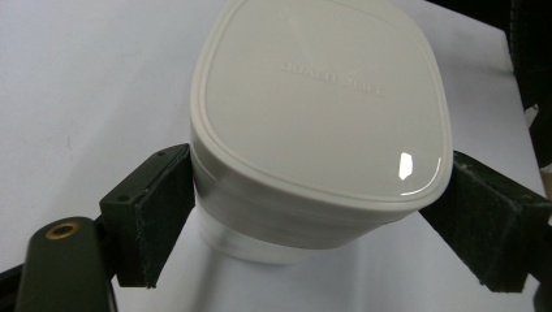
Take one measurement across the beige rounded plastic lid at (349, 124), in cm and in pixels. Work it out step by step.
True span ≈ 7.0 cm
Endpoints: (193, 124), (448, 124)
Span in the image = 448 − 193 = 255 px
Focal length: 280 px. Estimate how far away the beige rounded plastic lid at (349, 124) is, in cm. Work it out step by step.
Distance from the camera = focal length × true span / span in the image = 280 × 7.0 / 255 = 7.7 cm
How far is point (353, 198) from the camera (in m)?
0.066
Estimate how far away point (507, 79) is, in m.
0.289
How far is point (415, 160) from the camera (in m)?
0.074
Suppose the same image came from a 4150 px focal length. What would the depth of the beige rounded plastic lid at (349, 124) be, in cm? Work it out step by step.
Distance from the camera = focal length × true span / span in the image = 4150 × 7.0 / 255 = 113.9 cm
